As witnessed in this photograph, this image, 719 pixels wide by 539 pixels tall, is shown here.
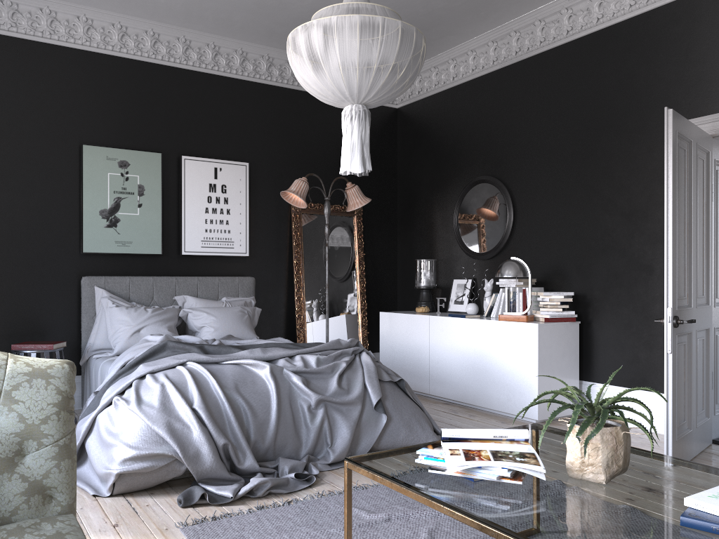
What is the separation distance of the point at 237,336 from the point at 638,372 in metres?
3.68

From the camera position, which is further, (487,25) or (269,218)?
(269,218)

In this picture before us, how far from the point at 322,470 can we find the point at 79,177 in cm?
392

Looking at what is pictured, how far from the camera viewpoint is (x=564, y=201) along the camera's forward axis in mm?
5947

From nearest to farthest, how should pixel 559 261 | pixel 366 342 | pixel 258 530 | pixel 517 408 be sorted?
1. pixel 258 530
2. pixel 517 408
3. pixel 559 261
4. pixel 366 342

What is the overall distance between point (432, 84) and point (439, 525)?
18.6 feet

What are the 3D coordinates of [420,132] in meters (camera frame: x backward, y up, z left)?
(-7.78, 1.86, -0.77)

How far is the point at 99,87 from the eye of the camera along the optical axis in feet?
20.3

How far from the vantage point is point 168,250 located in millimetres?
6564

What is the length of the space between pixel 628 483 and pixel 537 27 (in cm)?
520

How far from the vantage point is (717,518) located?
5.68ft

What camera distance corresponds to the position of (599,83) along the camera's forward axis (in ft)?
18.4

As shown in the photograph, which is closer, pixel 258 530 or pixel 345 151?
pixel 258 530

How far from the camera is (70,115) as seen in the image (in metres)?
6.05

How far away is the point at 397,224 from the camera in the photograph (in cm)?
819

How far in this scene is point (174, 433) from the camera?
371 centimetres

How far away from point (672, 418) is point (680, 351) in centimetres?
48

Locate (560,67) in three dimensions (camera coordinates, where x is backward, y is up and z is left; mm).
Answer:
(-5987, 2061, -1935)

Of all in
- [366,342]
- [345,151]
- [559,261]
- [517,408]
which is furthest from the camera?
[366,342]

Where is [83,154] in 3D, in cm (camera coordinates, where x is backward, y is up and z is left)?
(-607, 125, 269)

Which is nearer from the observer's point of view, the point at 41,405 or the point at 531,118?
the point at 41,405

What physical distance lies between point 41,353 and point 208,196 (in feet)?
7.55

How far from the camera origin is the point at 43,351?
5238mm
